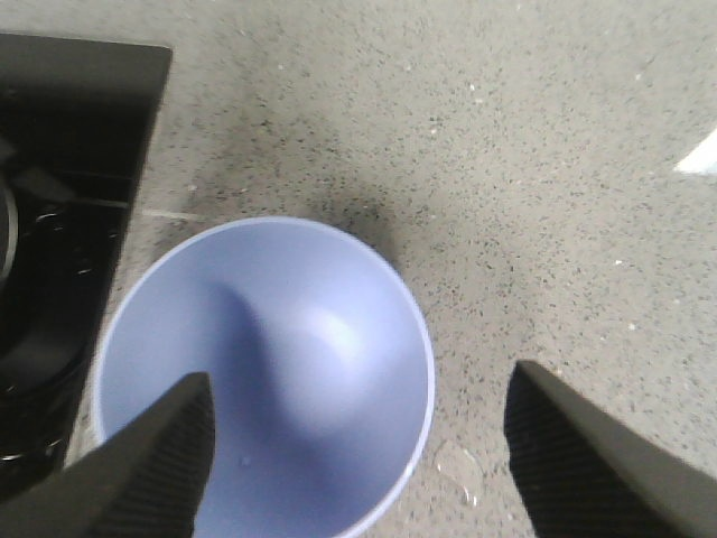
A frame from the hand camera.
| fingers to the light blue bowl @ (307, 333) forward along the gripper's axis (millimeters) | 174 |
| sideways offset of the light blue bowl from fingertips (millimeters) | left by 29 |
